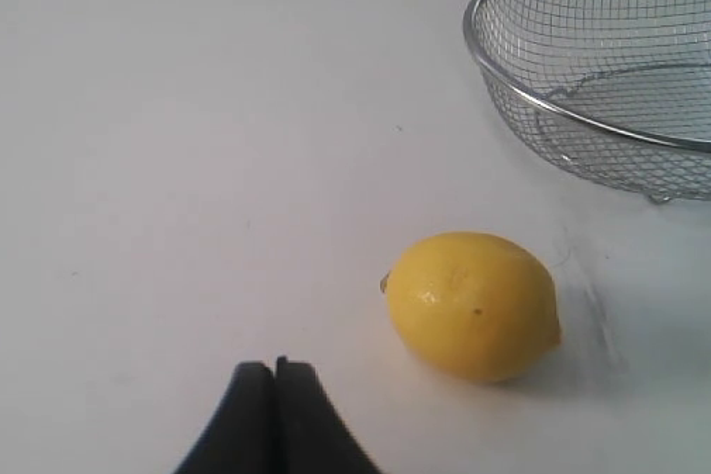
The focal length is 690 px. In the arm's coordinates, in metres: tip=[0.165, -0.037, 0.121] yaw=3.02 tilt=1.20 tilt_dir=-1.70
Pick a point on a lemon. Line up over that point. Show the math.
Lemon: at (470, 297)
Spot straight below the gripper: below the picture
Error right in the picture ≈ 0.071 m
Error up in the picture ≈ 0.092 m
Picture right, in the arm's axes = (cos(yaw), sin(yaw)) = (cos(3.02), sin(3.02)) = (-0.993, 0.121)
Picture up, in the arm's axes = (-sin(yaw), cos(yaw)) = (-0.121, -0.993)
Move = error right × picture right + error up × picture up = 0.071 × (-0.993, 0.121) + 0.092 × (-0.121, -0.993) = (-0.082, -0.083) m
New position = tip + move = (0.165, -0.037) + (-0.082, -0.083) = (0.083, -0.120) m
Distance to move = √((-0.082)² + (-0.083)²) = 0.117 m
Lined up to begin with (within 0.02 m)? 0.117 ≥ 0.02, so no
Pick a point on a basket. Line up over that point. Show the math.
Basket: at (593, 47)
Spot straight below the gripper: below the picture
Error right in the picture ≈ 0.208 m
Error up in the picture ≈ 0.336 m
Picture right, in the arm's axes = (cos(yaw), sin(yaw)) = (cos(3.02), sin(3.02)) = (-0.993, 0.121)
Picture up, in the arm's axes = (-sin(yaw), cos(yaw)) = (-0.121, -0.993)
Move = error right × picture right + error up × picture up = 0.208 × (-0.993, 0.121) + 0.336 × (-0.121, -0.993) = (-0.247, -0.308) m
New position = tip + move = (0.165, -0.037) + (-0.247, -0.308) = (-0.082, -0.345) m
Distance to move = √((-0.247)² + (-0.308)²) = 0.395 m
Lined up to begin with (within 0.02 m)? 0.395 ≥ 0.02, so no
